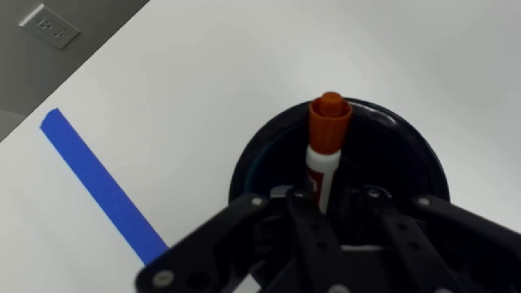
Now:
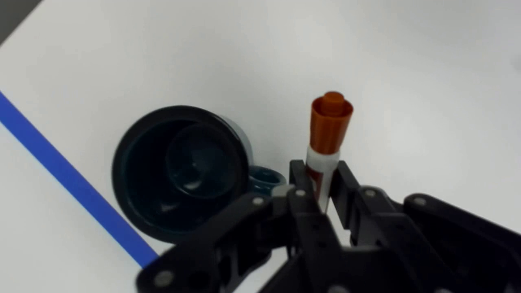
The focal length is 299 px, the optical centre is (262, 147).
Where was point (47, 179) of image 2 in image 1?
[106, 230]
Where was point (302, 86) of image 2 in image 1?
[447, 106]
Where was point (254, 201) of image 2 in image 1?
on the gripper
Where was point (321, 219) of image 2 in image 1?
on the gripper
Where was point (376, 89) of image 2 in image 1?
out of view
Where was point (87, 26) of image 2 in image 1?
[176, 46]
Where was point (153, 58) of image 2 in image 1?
[251, 79]
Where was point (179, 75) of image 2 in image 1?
[282, 98]
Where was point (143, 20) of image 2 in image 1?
[241, 37]
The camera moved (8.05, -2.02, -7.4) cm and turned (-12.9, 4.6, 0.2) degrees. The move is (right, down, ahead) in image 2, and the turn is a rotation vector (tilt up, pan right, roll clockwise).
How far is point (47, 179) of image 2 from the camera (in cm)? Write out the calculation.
Match in image 1: (106, 230)
Lens distortion: small
Corrected for the turn = (106, 230) rotated by (12.9, -4.6, -0.2) degrees = (81, 163)
Disparity in x = 81 - 47 = 34 px
Pixels from centre = 81 - 262 = -181 px
Depth = (focal length * move right - pixels from centre * move ahead) / disparity = (299 * 8.05 - (-181) * (-7.4)) / 34 = (2406.95 - 1339.4) / 34 = 1067.55 / 34 = 31.4 cm
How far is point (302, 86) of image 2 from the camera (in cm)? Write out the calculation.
Match in image 1: (447, 106)
Lens distortion: small
Corrected for the turn = (447, 106) rotated by (12.9, -4.6, -0.2) degrees = (424, 37)
Disparity in x = 424 - 302 = 122 px
Pixels from centre = 424 - 262 = 162 px
Depth = (focal length * move right - pixels from centre * move ahead) / disparity = (299 * 8.05 - 162 * (-7.4)) / 122 = (2406.95 - (-1198.8)) / 122 = 3605.75 / 122 = 29.6 cm
